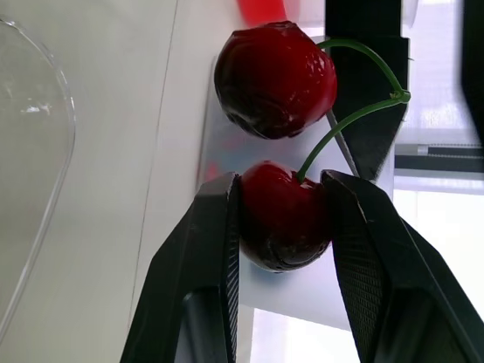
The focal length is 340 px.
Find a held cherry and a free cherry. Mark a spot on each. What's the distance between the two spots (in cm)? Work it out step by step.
Held cherry: pixel (285, 218), depth ~ 8.7 cm
Free cherry: pixel (273, 78), depth ~ 8.8 cm
Offset across the image ~ 3.6 cm
Depth offset = 8.8 - 8.7 = 0.1 cm
Distance = sqrt(offset across the image**2 + depth offset**2) = sqrt(3.6**2 + 0.1**2) = 3.6 cm
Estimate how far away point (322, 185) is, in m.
0.097
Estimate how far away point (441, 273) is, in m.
0.061
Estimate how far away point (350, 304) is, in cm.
7.6
